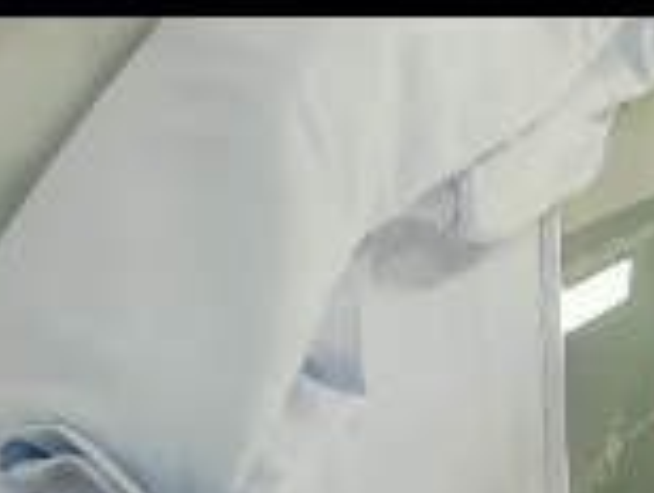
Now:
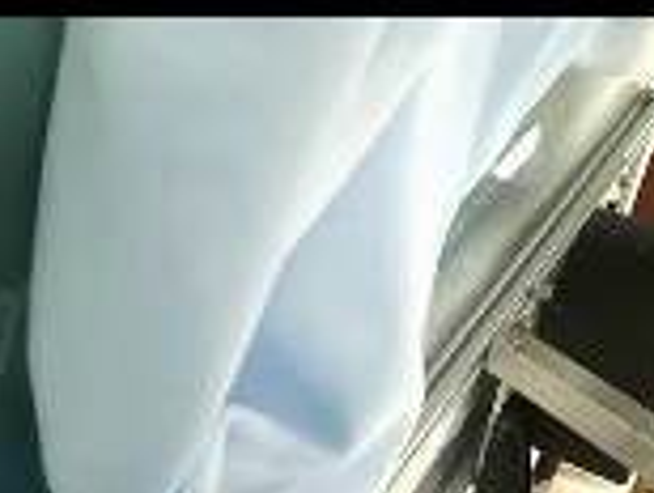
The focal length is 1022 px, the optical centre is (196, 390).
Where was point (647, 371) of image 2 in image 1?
out of view
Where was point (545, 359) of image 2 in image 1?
out of view
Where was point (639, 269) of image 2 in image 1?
out of view
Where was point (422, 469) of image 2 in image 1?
out of view
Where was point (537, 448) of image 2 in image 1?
out of view
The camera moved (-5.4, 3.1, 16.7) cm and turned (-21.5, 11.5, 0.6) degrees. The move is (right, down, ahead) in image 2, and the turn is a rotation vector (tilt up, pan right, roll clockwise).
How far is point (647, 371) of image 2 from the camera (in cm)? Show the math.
Same point in image 1: out of view, so can't triangulate
Depth by eye: about 50.6 cm
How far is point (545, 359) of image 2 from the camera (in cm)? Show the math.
Same point in image 1: out of view, so can't triangulate
Depth by eye: about 47.4 cm
